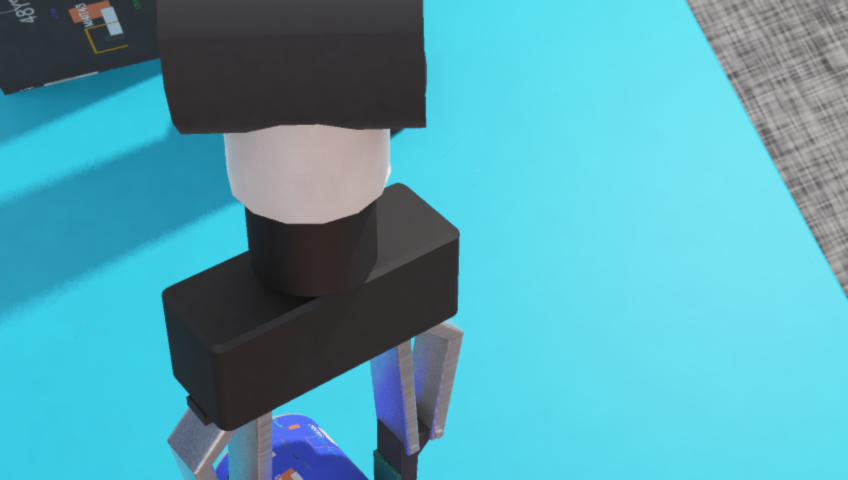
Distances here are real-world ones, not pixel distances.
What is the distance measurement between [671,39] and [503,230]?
8.31 inches

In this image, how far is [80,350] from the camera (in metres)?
1.11

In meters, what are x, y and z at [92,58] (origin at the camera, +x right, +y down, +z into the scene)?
(-0.256, -0.140, 1.171)

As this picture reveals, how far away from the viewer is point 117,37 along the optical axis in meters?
1.15

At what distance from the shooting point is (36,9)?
109.0 cm

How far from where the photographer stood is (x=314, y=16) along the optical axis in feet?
1.63

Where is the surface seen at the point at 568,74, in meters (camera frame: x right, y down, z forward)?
(0.113, -0.130, 1.189)

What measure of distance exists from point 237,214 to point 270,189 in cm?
60.3

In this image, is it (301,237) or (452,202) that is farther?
(452,202)

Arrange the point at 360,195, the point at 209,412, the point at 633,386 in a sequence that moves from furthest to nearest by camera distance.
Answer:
the point at 633,386 > the point at 209,412 > the point at 360,195

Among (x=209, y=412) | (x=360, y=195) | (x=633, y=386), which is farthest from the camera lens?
(x=633, y=386)

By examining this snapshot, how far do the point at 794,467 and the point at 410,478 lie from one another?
17.47 inches

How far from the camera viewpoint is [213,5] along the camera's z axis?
49.7 cm

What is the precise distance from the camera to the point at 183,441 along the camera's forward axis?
62.7 cm

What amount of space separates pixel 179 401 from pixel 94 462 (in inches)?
2.88

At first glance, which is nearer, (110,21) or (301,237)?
(301,237)

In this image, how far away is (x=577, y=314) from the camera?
43.97 inches

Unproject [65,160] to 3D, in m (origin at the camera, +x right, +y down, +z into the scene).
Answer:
(-0.275, -0.061, 1.167)

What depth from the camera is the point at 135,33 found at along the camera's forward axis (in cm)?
115.5

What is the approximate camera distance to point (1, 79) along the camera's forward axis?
1164mm

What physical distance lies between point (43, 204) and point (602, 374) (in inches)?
17.31

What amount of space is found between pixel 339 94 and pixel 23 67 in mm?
707

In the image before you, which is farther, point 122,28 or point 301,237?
point 122,28
